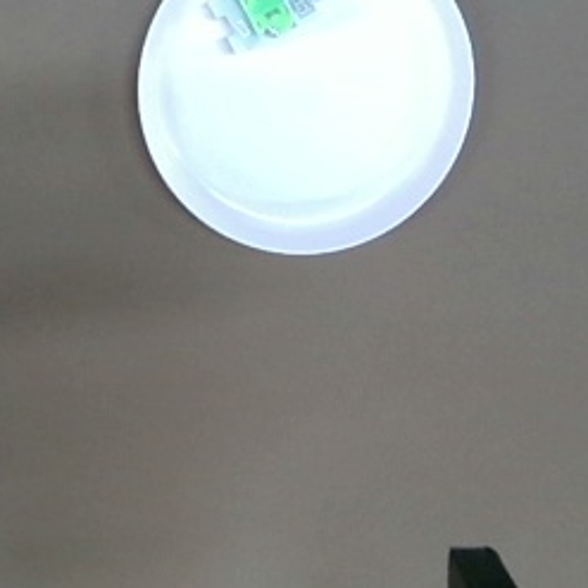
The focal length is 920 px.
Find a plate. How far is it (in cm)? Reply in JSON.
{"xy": [305, 144], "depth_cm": 52.6}
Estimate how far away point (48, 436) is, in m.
0.571
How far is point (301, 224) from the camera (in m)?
0.535
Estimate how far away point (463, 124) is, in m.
0.517
